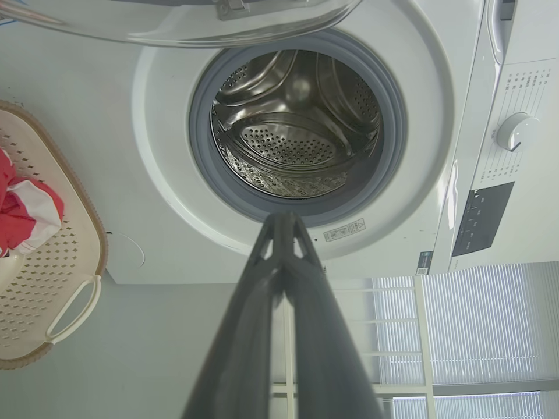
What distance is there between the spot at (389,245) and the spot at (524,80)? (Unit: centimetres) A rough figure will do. 33 cm
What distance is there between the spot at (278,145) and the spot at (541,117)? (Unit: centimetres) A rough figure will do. 62 cm
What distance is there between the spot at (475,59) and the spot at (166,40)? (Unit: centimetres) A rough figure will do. 41 cm
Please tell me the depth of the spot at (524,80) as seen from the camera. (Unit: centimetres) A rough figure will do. 36 cm
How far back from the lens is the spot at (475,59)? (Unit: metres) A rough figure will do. 0.35 m
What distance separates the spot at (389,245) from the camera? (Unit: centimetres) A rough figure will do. 54 cm
